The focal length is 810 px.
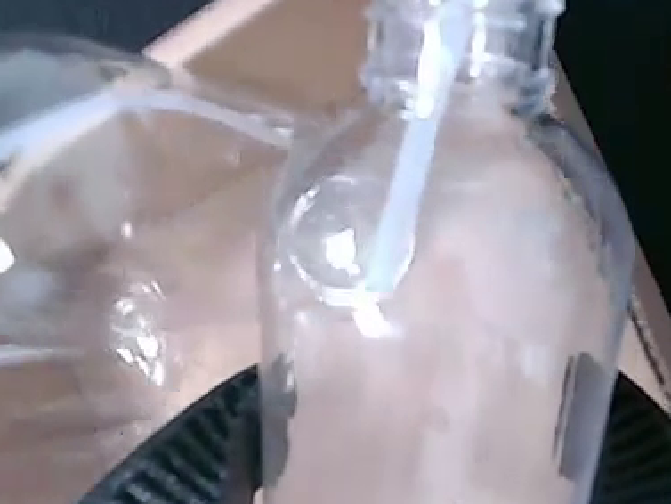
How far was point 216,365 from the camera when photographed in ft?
0.691

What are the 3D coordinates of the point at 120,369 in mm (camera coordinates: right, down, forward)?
(-60, 33, 225)

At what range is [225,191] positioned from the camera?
0.207 m

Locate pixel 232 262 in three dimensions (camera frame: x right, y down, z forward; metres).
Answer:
(-0.027, 0.003, 0.209)

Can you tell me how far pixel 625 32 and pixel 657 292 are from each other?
50 mm

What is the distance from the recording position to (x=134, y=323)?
0.732 ft

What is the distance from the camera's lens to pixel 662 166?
14.9 centimetres

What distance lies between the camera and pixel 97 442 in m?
0.214

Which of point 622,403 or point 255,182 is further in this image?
point 255,182

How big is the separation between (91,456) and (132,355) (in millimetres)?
29

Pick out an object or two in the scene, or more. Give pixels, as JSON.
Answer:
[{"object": "clear bottle", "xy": [433, 310]}, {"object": "thin white tube", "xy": [424, 132]}]

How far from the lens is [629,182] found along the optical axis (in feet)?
0.501

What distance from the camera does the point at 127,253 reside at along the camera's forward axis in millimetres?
216

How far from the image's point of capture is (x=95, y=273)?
217 millimetres

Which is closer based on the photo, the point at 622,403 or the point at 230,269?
the point at 622,403

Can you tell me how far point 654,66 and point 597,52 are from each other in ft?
0.037

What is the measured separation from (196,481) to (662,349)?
0.288ft
